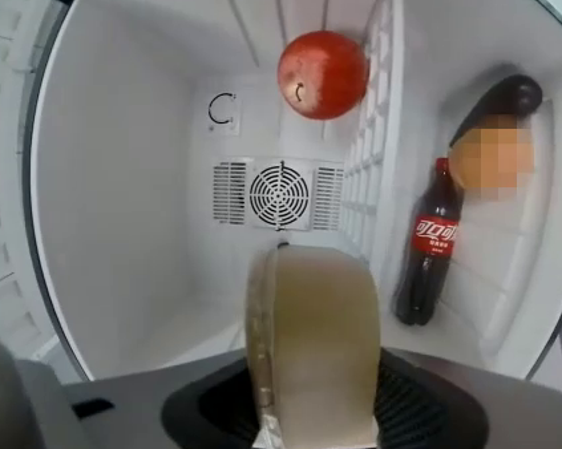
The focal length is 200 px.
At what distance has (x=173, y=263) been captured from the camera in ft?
0.916

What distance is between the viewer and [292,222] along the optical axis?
0.279 meters

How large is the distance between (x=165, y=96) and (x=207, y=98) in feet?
0.207

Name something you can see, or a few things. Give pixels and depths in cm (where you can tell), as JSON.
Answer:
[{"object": "wire shelf", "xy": [370, 138]}, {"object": "cola bottle", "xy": [425, 246], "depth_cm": 21.0}, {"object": "container", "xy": [312, 340], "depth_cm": 6.3}, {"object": "red round fruit", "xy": [324, 73], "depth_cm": 13.9}]

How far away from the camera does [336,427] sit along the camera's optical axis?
0.058 metres

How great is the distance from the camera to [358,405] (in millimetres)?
60

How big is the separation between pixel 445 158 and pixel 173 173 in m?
0.363

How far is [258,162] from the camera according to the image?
0.278m

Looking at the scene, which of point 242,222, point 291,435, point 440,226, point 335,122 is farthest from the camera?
point 242,222

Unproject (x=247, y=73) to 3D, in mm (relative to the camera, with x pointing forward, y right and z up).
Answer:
(254, -53, 209)

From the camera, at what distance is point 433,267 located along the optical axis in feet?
0.681

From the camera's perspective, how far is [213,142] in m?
0.286

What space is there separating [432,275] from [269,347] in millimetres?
250

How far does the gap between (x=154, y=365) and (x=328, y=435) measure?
0.205 meters

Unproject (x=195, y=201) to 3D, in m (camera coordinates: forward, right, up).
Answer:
(0.302, -0.128, 0.036)

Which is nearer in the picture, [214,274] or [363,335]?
[363,335]

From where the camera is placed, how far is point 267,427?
0.060 m

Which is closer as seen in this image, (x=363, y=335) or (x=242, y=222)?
(x=363, y=335)
